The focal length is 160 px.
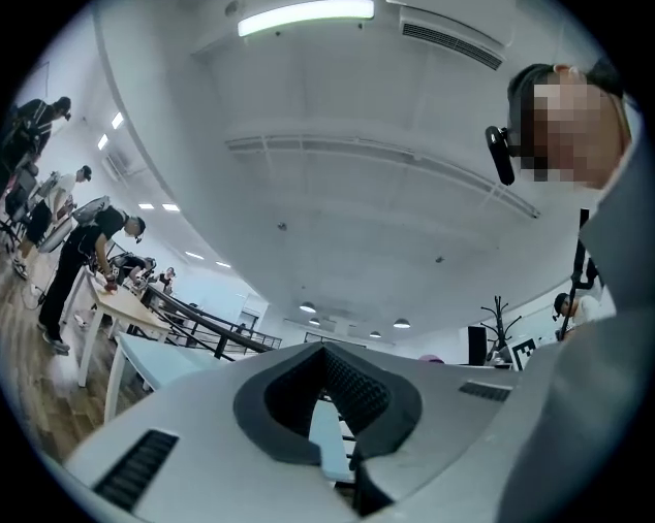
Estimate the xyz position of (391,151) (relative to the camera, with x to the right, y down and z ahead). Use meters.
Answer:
(0.846, -1.471, 1.741)

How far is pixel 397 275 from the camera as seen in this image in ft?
12.864

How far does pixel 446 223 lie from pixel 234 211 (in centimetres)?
407.5

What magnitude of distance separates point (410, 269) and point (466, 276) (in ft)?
4.860

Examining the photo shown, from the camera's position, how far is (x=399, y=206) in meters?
2.557

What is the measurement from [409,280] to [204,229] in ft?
15.502

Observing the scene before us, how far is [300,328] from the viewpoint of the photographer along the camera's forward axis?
7502mm

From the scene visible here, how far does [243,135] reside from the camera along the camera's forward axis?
1.843 meters

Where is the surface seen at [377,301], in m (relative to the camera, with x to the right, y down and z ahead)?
(1.703, 1.373, 5.089)

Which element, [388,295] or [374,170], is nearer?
[374,170]

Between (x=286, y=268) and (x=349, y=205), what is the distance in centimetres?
319.1

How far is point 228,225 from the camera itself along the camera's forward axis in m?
2.725

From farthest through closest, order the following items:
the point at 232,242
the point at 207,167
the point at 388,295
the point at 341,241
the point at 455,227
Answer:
the point at 388,295 > the point at 341,241 > the point at 232,242 > the point at 455,227 > the point at 207,167

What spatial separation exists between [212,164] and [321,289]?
15.553 feet

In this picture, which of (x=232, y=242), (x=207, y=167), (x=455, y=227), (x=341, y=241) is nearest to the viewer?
(x=207, y=167)

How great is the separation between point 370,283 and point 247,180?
159.91 inches

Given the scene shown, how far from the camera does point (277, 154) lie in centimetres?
223.9

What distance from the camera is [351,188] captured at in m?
2.535

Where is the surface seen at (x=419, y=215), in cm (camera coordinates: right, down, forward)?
(168.1, -84.6, 254.3)

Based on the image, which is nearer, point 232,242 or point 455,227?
point 455,227

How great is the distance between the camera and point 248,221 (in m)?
3.184

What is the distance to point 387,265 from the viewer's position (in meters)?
3.752

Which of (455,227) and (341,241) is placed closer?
(455,227)
